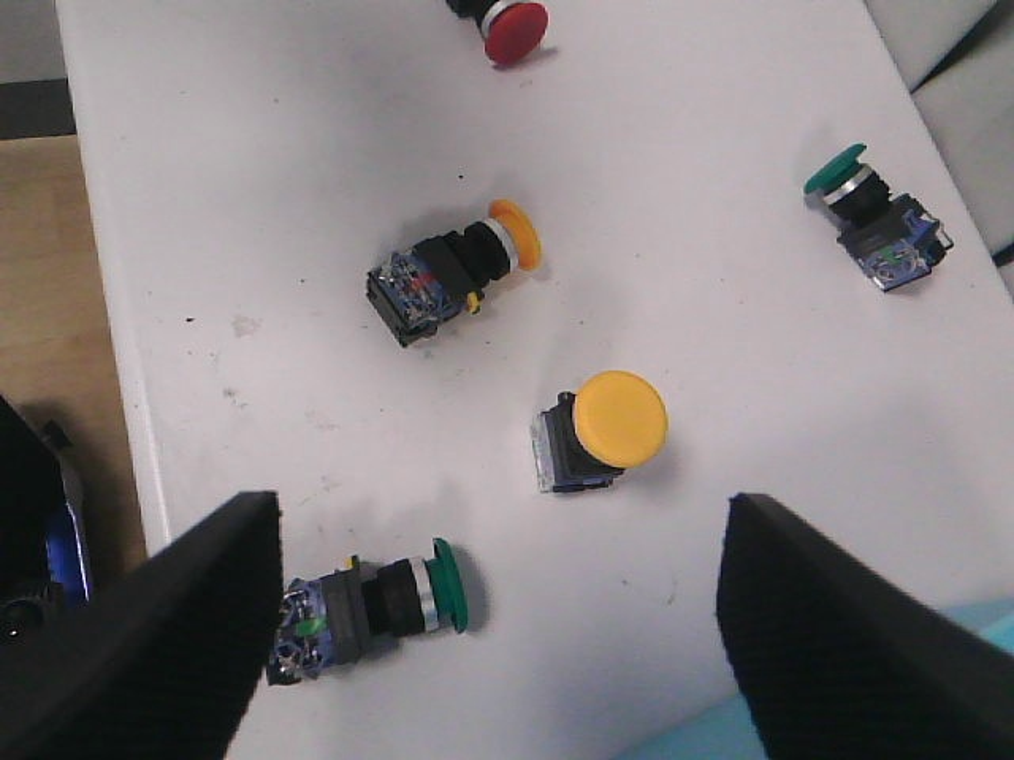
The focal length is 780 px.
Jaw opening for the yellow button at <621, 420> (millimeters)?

It measures about 37mm.

